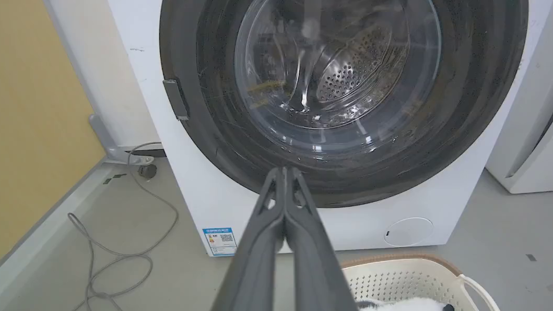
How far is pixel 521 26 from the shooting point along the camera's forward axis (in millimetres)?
289

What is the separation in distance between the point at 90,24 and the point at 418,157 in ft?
3.416

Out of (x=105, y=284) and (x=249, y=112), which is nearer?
(x=249, y=112)

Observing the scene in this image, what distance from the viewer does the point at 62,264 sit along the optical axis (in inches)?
29.15

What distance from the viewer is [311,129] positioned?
1.558 ft

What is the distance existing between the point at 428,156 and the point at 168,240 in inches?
28.25

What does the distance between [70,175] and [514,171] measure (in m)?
1.449

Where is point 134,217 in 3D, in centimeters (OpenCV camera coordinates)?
(-47.1, 20.8, 86.4)

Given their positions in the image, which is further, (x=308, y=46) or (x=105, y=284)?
(x=105, y=284)

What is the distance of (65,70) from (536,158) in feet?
4.846

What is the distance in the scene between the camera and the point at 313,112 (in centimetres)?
46.3

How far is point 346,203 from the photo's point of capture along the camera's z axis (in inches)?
18.48

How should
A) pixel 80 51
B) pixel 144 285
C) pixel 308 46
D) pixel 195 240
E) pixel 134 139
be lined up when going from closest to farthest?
pixel 308 46
pixel 144 285
pixel 195 240
pixel 80 51
pixel 134 139

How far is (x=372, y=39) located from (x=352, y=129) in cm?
15.3

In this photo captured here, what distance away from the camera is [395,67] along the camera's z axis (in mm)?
407

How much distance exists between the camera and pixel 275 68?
0.414 metres

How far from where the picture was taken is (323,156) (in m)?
0.470

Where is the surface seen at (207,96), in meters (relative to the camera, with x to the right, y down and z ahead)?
(-0.104, -0.088, 0.387)

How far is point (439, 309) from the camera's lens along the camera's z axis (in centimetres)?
40.6

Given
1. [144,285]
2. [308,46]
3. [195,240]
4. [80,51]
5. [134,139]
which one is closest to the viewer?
[308,46]

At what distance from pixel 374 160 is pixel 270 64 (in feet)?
0.784

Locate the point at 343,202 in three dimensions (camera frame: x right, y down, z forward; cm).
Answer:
(12.4, 8.7, 46.9)

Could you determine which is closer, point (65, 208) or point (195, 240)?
point (195, 240)
